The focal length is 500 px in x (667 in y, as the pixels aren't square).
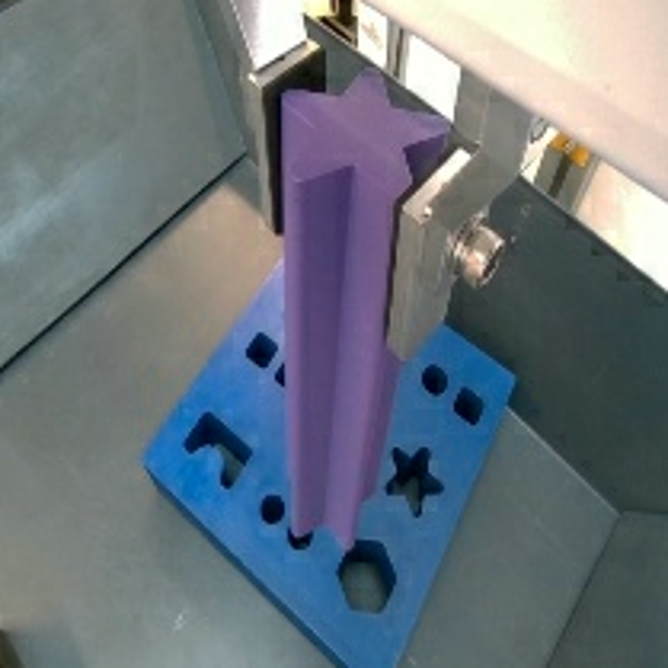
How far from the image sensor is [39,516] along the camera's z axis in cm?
42.4

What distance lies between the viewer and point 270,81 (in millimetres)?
129

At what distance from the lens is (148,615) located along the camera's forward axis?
39.4 cm

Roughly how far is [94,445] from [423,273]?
42.5 centimetres

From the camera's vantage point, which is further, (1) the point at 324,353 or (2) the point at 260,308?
(2) the point at 260,308

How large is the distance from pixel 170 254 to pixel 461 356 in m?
0.320

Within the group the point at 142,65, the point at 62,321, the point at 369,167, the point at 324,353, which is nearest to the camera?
the point at 369,167

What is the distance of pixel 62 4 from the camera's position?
503 mm

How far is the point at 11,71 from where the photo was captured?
48.1 centimetres

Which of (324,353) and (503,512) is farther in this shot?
(503,512)

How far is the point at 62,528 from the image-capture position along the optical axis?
0.420 metres

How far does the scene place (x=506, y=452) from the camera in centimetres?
46.3

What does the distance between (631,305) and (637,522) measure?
14.7 cm

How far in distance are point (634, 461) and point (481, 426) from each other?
0.131 m

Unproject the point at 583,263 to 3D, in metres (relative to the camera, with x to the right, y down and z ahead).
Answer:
(0.195, -0.041, 0.392)

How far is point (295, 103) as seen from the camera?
13.1 centimetres

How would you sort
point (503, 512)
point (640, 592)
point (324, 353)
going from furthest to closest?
point (503, 512) > point (640, 592) > point (324, 353)

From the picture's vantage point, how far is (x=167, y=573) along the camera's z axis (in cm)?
40.8

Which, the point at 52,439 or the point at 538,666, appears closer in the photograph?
the point at 538,666

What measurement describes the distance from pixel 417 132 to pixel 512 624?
371 mm

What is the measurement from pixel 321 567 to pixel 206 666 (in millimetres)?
112

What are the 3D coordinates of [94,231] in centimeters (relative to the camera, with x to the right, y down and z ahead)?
(-25.1, -8.0, 51.9)

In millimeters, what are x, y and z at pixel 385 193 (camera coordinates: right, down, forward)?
(12, -24, 115)
